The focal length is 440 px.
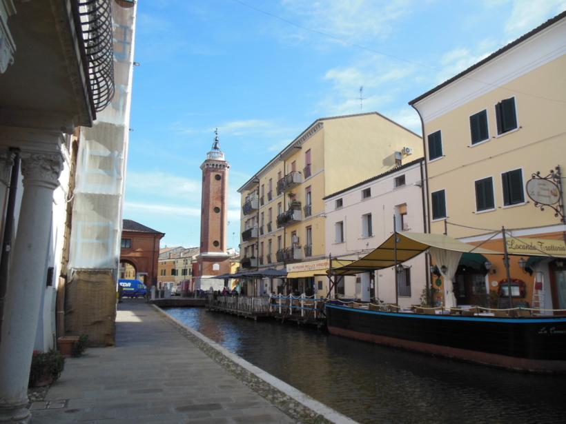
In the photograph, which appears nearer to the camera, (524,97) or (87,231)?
(87,231)

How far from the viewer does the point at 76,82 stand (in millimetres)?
4586

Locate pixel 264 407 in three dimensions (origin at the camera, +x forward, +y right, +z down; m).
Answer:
(5.92, -0.26, 2.63)

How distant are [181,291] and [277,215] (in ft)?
66.0

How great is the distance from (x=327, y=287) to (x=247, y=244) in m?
18.6

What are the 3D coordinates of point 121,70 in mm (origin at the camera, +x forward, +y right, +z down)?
(14523, -5317, -4668)

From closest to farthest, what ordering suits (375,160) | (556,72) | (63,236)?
1. (63,236)
2. (556,72)
3. (375,160)

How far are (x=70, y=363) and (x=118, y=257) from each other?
392 inches

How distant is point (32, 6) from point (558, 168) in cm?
1472

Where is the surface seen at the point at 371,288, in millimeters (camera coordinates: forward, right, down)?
(23000, 4634, 4003)

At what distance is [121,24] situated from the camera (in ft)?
47.8

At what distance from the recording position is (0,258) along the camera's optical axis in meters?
6.08

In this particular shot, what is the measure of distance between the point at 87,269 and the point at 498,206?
13744mm

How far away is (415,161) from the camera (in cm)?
2023

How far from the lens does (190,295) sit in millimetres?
45969

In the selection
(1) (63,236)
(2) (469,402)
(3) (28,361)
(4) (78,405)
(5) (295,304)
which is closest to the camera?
(3) (28,361)

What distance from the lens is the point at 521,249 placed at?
38.4 ft

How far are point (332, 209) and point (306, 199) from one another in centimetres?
426

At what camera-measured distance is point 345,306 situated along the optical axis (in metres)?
17.9

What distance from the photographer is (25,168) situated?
198 inches

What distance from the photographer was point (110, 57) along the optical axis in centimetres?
583

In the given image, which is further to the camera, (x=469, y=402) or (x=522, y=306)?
(x=522, y=306)

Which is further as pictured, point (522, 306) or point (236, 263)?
point (236, 263)
